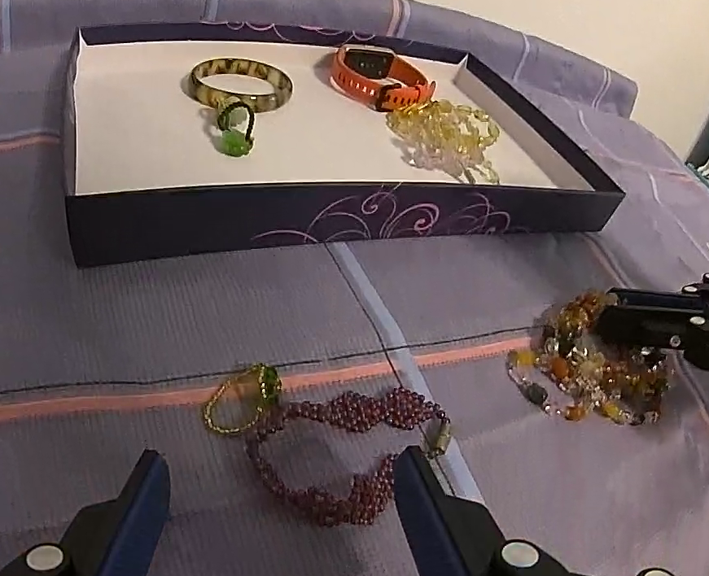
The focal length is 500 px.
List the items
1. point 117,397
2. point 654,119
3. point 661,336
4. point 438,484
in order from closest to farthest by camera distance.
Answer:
point 438,484, point 117,397, point 661,336, point 654,119

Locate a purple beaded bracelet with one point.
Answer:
[343, 458]

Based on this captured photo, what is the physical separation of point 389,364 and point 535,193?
124mm

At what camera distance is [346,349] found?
0.559ft

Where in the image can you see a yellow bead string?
(448, 136)

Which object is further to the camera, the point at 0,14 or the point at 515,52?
the point at 515,52

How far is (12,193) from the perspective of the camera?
173 mm

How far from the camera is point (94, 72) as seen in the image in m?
0.254

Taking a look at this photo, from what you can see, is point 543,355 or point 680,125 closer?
point 543,355

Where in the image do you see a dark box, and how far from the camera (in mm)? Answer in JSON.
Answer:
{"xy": [343, 218], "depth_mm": 197}

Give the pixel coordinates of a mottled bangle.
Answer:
[241, 83]

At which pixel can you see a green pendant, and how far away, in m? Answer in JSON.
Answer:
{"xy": [233, 137], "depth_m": 0.225}

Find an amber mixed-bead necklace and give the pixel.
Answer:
(589, 368)

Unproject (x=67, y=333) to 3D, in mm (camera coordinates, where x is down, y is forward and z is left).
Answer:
(13, 139, 90)

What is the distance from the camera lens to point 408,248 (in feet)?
0.718

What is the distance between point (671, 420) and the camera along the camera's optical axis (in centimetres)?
19.9

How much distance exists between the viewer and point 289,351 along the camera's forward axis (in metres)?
0.162

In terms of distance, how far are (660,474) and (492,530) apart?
14.1 cm

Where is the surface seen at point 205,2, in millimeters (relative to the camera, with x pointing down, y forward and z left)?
(-228, 334, 107)

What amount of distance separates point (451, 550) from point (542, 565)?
0.67 inches

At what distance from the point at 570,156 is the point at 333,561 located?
0.293 metres

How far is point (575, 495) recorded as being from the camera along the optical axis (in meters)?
0.156

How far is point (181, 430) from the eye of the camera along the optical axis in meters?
0.130
